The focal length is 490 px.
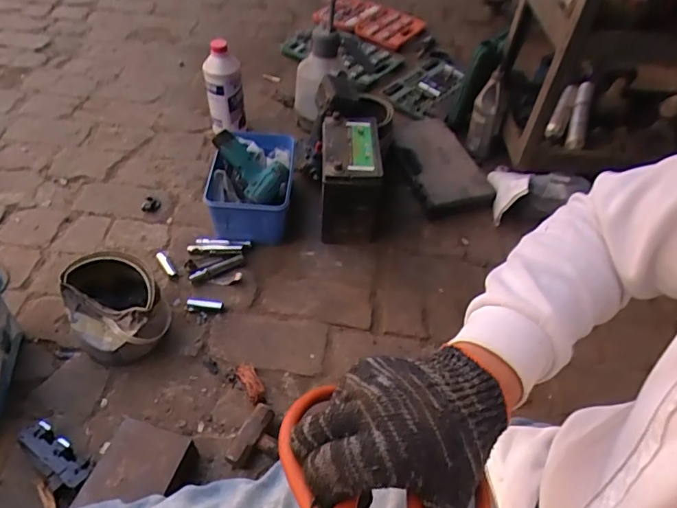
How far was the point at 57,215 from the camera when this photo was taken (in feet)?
3.381

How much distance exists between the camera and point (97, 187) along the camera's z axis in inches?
42.60

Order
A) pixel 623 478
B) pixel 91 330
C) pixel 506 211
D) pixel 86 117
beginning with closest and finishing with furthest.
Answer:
1. pixel 623 478
2. pixel 91 330
3. pixel 86 117
4. pixel 506 211

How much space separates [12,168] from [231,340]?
2.167 feet

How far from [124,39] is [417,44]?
0.877 m

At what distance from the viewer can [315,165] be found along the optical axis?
1099mm

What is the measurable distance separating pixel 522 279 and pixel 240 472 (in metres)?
0.612

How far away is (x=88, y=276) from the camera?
842 millimetres

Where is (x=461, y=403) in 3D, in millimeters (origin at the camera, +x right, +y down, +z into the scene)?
(70, 85, 278)

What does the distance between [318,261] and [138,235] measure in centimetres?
38.3

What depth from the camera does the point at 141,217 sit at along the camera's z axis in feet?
3.434

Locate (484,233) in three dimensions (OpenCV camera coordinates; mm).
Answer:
(369, -53, 1232)

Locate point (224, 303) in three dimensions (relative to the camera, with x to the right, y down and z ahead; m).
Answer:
(-0.220, 0.096, 0.943)

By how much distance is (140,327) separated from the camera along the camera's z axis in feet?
2.683

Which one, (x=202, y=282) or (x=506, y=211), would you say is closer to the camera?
(x=202, y=282)

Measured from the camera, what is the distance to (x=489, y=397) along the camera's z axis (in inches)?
11.47

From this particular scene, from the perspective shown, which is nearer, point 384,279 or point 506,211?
point 384,279

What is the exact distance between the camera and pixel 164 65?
4.244 ft

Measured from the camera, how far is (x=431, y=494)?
0.837ft

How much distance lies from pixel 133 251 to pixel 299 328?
37.2cm

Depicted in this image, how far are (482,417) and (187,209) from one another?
0.902m

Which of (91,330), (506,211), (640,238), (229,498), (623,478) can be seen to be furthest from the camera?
(506,211)

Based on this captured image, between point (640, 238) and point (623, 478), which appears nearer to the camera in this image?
point (623, 478)
